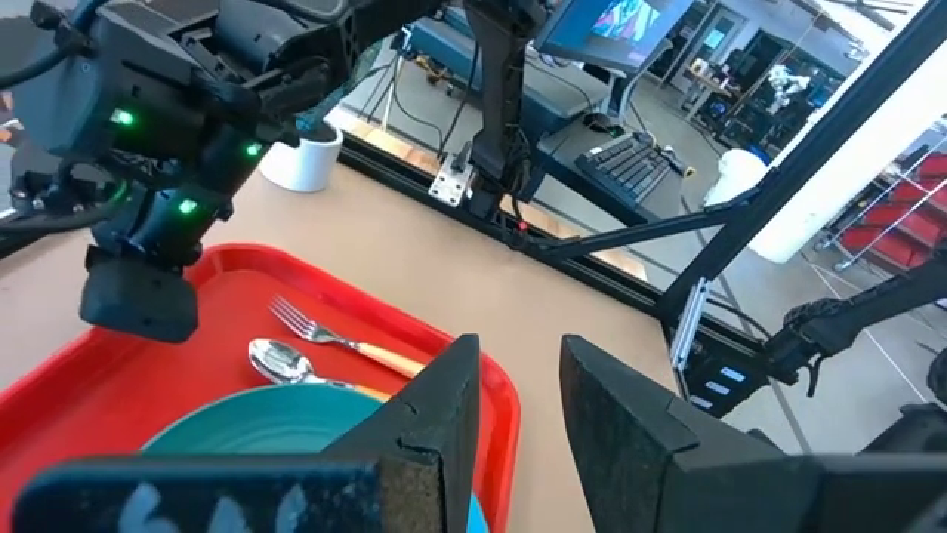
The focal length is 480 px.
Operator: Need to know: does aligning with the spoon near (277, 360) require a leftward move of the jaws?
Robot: yes
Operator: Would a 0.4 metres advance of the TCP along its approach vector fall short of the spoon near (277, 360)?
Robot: no
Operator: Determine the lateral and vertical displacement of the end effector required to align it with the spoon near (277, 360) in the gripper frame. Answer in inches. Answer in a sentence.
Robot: The sideways and vertical offset from the gripper's axis to the spoon near (277, 360) is 7.9 inches to the left and 6.9 inches down.
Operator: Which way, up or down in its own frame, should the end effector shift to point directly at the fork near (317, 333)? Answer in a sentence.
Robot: In the gripper's frame, pointing straight at the fork near (317, 333) requires the gripper to move down.
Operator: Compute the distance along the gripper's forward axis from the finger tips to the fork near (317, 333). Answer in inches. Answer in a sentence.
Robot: Along where the gripper points, the separation between its tips and the fork near (317, 333) is 14.1 inches.
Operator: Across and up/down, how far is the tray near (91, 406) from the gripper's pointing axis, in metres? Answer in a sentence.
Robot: The in-plane displacement from the gripper axis to the tray near (91, 406) amounts to 0.310 metres to the left and 0.166 metres down.
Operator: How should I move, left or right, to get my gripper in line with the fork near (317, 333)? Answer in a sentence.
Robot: To line up with the fork near (317, 333), the gripper must shift left.
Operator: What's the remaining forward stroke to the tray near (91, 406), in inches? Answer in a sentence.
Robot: Along the tool axis, the tray near (91, 406) sits beyond the tool tip by 8.3 inches.
